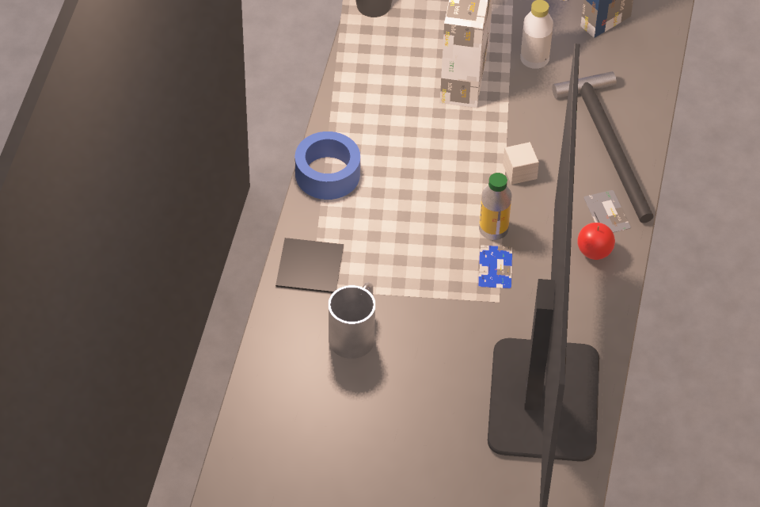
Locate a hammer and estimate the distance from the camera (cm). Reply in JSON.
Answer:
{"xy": [609, 136], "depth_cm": 388.1}

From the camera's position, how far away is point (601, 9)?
400.4 cm

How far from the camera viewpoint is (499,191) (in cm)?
368.4

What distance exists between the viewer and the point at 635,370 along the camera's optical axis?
475.7cm

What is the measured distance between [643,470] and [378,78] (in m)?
1.113

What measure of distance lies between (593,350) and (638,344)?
1.190m

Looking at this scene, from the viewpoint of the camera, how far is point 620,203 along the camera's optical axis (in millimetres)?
3823

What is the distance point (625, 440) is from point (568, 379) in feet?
3.592

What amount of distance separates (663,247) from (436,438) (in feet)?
5.098

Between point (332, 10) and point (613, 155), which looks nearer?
point (613, 155)

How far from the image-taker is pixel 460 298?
369.7cm

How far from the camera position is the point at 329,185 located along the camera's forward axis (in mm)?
3789

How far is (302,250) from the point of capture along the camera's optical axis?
3745 millimetres

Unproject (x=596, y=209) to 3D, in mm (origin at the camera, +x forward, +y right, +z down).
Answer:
(3814, 365, -74)

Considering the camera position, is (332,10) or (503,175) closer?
(503,175)

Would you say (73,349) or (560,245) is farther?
(73,349)

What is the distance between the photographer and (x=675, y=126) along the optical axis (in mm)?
5172

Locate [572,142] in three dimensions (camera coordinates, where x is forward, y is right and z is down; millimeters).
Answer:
(3253, 278, -160)
